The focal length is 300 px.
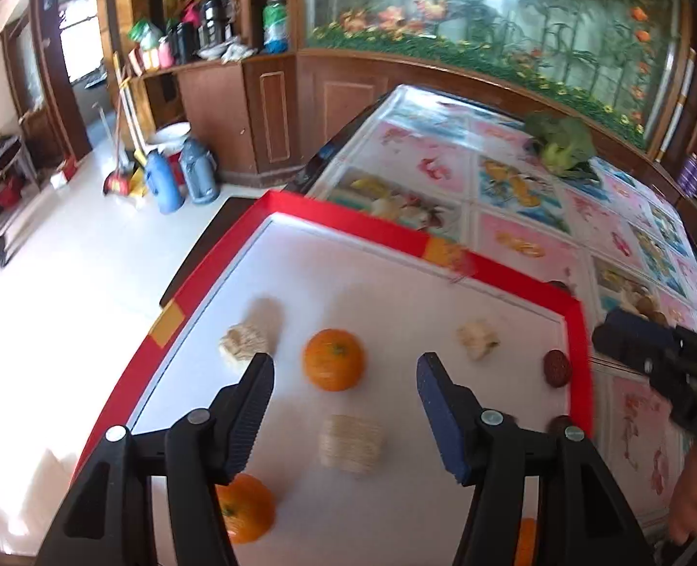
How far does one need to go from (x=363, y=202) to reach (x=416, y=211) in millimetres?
51

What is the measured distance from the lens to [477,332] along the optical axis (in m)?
0.16

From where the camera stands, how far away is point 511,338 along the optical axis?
0.18m

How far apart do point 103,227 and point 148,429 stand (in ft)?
5.93

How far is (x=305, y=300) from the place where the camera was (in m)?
0.19

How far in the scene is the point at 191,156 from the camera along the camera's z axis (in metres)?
1.20

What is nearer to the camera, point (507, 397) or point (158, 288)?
point (507, 397)

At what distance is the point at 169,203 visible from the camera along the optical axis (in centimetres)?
131.3

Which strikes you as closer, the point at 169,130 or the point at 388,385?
the point at 388,385

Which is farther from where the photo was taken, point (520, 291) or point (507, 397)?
point (520, 291)

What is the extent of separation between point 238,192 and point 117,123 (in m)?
1.05

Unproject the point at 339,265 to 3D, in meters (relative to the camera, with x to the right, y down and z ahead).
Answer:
(-0.006, -0.012, 0.206)

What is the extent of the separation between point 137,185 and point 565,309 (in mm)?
2090

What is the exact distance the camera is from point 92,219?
133.6cm

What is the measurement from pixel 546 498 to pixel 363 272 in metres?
0.17

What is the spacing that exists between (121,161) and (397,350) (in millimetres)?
2267

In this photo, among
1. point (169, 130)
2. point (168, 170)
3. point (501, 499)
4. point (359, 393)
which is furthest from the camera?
point (169, 130)

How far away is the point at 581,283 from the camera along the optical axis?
22.8cm

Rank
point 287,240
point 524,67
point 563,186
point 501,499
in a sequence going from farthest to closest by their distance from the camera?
1. point 524,67
2. point 563,186
3. point 287,240
4. point 501,499

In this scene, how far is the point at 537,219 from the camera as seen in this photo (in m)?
0.28

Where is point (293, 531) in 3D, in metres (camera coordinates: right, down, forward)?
(-0.026, 0.119, 0.105)

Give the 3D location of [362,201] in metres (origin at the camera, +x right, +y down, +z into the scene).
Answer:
(0.013, -0.072, 0.260)

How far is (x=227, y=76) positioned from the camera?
99.0cm
